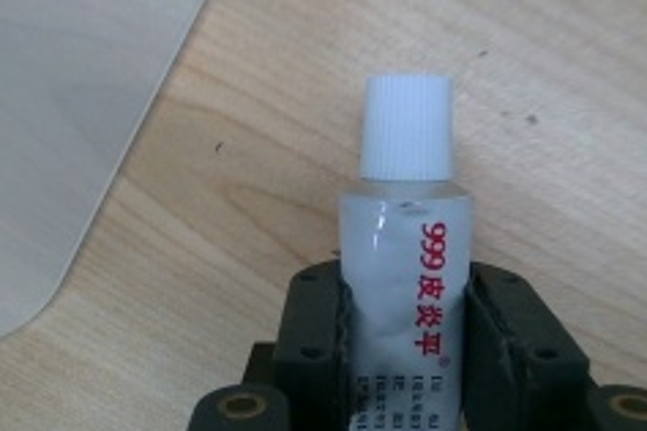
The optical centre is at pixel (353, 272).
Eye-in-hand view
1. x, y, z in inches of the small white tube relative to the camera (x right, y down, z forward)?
(0.3, -0.3, 3.3)
